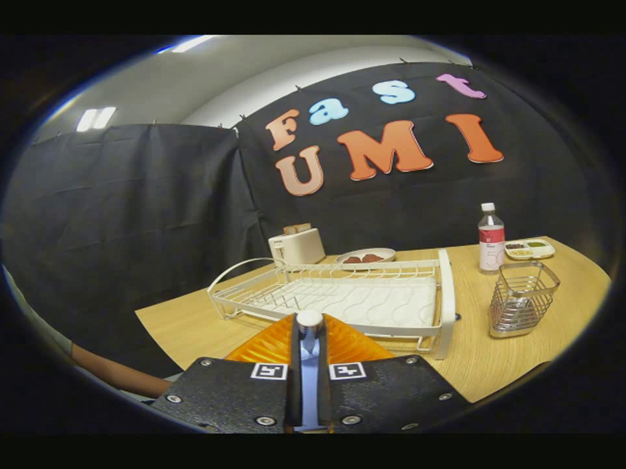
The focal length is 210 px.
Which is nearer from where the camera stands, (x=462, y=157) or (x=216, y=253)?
(x=462, y=157)

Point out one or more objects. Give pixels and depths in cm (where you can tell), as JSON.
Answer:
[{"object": "orange plate", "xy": [270, 345]}, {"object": "wire basket", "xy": [521, 299]}, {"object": "dish rack", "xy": [336, 299], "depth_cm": 42.4}, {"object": "spoon", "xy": [309, 345]}]

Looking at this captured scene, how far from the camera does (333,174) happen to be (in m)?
0.912

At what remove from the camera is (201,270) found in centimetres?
97.6

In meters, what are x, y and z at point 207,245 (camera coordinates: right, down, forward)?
(-0.551, 0.064, 1.016)

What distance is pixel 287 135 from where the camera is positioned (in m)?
1.006

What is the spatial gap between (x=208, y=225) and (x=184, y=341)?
0.826m

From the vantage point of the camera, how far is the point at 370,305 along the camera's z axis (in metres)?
0.360

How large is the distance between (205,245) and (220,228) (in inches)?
5.38

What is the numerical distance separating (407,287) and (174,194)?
1.092m

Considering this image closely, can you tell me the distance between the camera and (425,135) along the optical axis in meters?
0.653

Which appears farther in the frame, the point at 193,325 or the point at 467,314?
the point at 193,325

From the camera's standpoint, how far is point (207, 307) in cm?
51.6

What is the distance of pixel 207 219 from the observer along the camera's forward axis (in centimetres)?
102.9

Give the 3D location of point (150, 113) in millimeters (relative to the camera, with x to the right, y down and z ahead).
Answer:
(-1490, -1347, 1212)

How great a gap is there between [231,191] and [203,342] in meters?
1.018

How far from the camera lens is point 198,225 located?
3.258 ft
